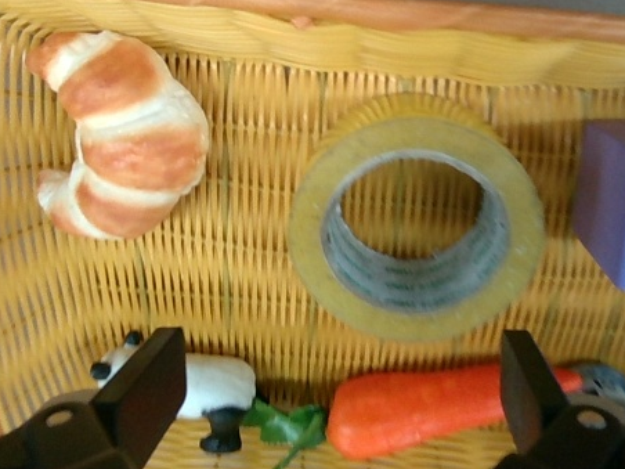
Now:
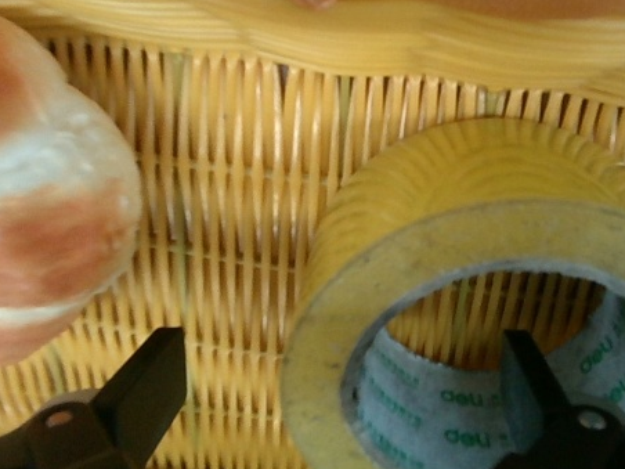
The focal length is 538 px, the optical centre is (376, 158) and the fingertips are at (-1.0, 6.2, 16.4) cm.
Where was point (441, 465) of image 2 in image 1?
[381, 293]
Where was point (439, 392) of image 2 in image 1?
[384, 267]
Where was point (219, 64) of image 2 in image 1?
[251, 67]
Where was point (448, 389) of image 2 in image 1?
[390, 266]
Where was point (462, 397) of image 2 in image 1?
[398, 270]
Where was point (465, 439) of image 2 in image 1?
[397, 286]
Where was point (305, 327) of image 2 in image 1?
[301, 194]
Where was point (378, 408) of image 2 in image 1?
[343, 260]
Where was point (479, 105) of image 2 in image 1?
[399, 87]
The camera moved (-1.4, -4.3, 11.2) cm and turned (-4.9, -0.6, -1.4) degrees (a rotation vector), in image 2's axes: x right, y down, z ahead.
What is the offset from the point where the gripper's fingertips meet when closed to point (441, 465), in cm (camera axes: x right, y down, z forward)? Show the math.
Match in image 1: (381, 293)
Lens distortion: small
Corrected for the turn = (381, 293) rotated by (4.9, 0.6, 1.4) degrees = (384, 245)
Disparity in y = 245 - 465 = -220 px
Pixels from centre = 245 - 158 = 87 px
Depth = (focal length × move down - pixels from centre × move ahead) / disparity = (538 × (-4.3) - 87 × 11.2) / (-220) = (-2313.4 - 974.4) / (-220) = -3287.8 / (-220) = 14.9 cm
Right of the camera = (x - centre x) × depth / focal length = (441 - 376) × 14.9 / 538 = 1.8 cm
Down from the camera = (y - centre y) × depth / focal length = (465 - 158) × 14.9 / 538 = 8.5 cm
From the fingertips = (right, down, depth) - fingertips = (1.8, 8.5, 14.9) - (-1.0, 6.2, 16.4) = (2.8, 2.3, -1.5) cm
Between the fingers? no
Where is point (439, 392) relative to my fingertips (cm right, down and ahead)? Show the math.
Match in image 1: (384, 267)
Lens distortion: small
Corrected for the turn = (384, 267) rotated by (4.9, 0.6, 1.4) degrees = (387, 220)
Disparity in y = 220 - 392 = -172 px
Pixels from centre = 220 - 158 = 62 px
Depth = (focal length × move down - pixels from centre × move ahead) / disparity = (538 × (-4.3) - 62 × 11.2) / (-172) = (-2313.4 - 694.4) / (-172) = -3007.8 / (-172) = 17.5 cm
Right of the camera = (x - centre x) × depth / focal length = (439 - 376) × 17.5 / 538 = 2.0 cm
Down from the camera = (y - centre y) × depth / focal length = (392 - 158) × 17.5 / 538 = 7.6 cm
From the fingertips = (right, down, depth) - fingertips = (2.0, 7.6, 17.5) - (-1.0, 6.2, 16.4) = (3.0, 1.4, 1.1) cm
Between the fingers? maybe
